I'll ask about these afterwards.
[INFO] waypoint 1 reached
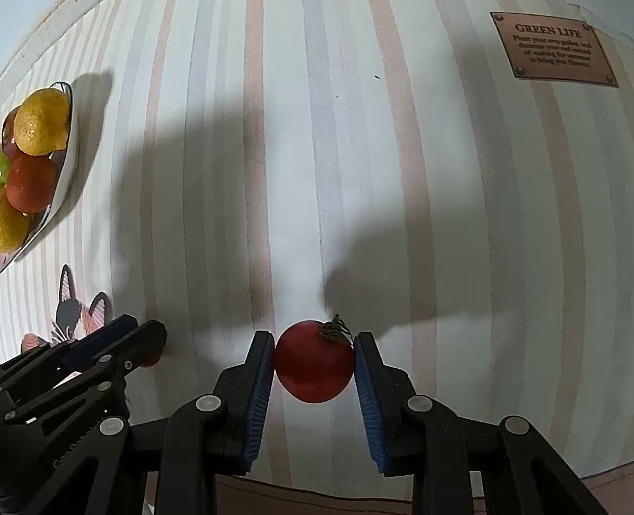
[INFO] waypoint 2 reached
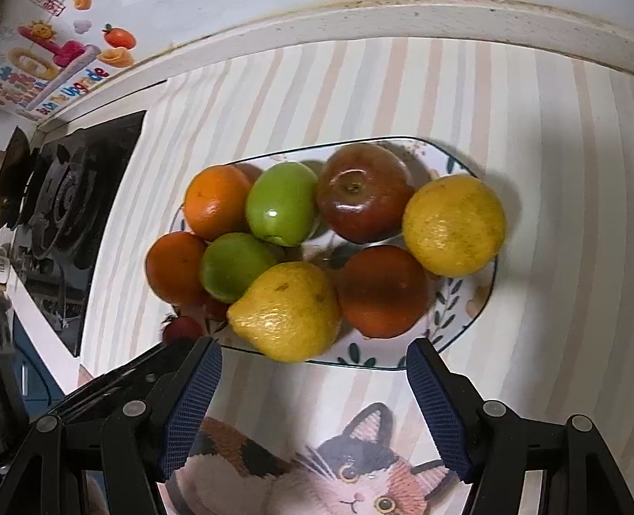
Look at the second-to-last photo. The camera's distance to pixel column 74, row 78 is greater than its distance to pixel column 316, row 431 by 3.2 inches.
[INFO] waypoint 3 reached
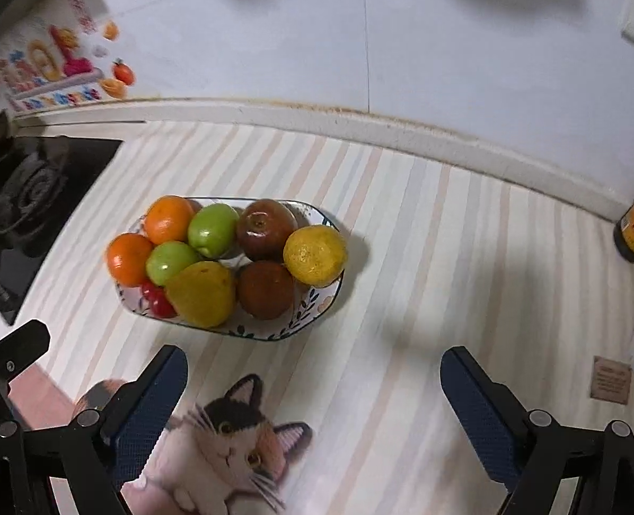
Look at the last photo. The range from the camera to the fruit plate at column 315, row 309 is 12.0 inches.
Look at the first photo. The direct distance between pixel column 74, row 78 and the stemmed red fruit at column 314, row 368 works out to 14.9 inches.
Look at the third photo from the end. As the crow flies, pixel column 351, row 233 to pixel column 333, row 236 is 0.4 inches.
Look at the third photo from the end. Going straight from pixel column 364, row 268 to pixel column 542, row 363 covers 4.1 inches.
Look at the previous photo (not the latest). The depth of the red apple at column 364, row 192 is 7.1 inches.
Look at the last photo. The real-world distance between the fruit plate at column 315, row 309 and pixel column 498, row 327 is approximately 7.4 inches.
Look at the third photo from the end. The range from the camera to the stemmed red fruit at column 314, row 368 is 4.4 inches.
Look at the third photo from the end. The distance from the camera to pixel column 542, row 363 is 5.0 inches.
